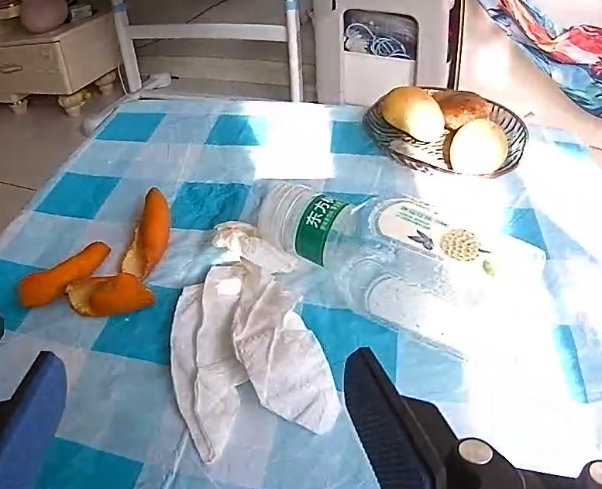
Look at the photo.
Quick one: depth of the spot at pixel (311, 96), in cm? approx. 136.7 centimeters
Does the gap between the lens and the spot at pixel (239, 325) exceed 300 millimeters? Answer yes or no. no
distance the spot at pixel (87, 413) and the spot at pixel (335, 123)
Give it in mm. approx. 327 millimeters
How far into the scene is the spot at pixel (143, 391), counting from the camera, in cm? approx. 22.2 centimeters
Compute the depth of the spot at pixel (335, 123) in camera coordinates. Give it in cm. approx. 43.1 centimeters
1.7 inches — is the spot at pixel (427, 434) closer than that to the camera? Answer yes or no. no
